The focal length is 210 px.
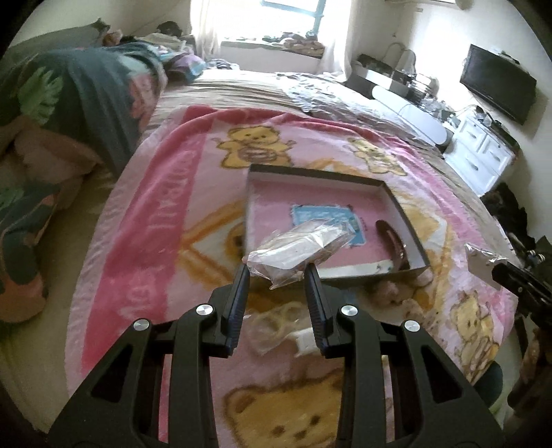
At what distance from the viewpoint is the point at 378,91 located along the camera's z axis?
1888 millimetres

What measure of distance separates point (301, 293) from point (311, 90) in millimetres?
1209

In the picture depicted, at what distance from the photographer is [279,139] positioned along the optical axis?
1.785 ft

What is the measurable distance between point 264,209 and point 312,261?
250 millimetres

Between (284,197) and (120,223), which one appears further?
(284,197)

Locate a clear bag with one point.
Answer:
(304, 245)

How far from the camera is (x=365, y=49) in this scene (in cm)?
202.9

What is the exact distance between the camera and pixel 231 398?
0.522 ft

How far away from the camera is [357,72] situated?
2.136 meters

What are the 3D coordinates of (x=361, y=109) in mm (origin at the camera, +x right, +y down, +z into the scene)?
(486, -625, 1019)

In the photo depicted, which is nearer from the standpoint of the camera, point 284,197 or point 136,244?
point 136,244

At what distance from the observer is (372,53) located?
2.067m

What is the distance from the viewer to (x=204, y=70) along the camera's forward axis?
1194mm

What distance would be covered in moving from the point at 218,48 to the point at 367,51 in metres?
1.995

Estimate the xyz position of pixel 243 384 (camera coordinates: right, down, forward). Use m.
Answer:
(-0.033, 0.174, 0.173)

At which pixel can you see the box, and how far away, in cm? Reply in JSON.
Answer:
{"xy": [407, 221], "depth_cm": 35.6}

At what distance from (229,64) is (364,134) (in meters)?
2.034

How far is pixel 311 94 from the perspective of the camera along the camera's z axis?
99.5 cm

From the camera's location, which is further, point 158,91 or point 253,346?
point 158,91
